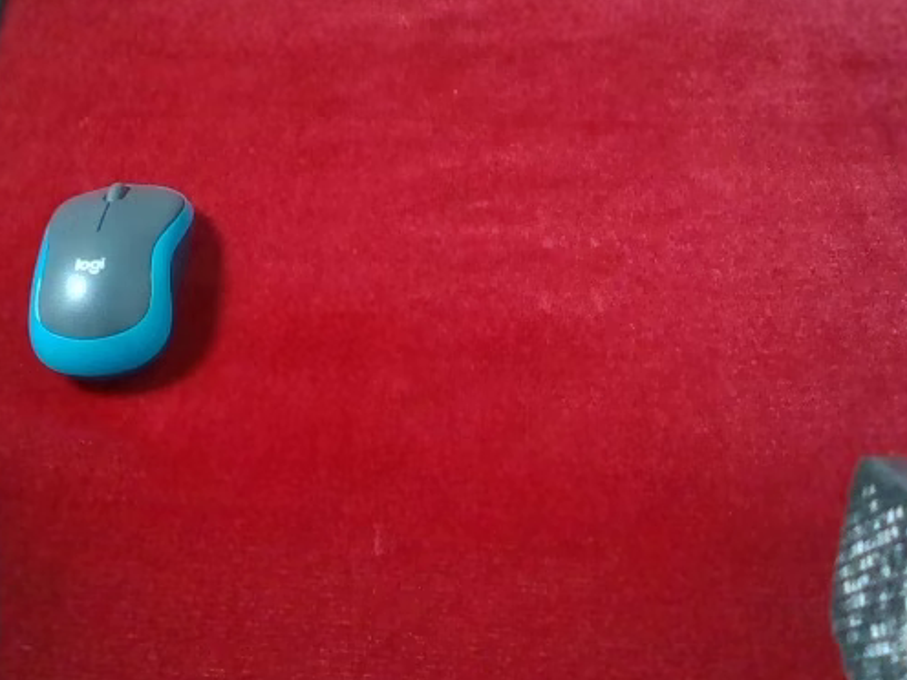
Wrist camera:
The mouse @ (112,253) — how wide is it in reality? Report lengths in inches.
About 2.2 inches.
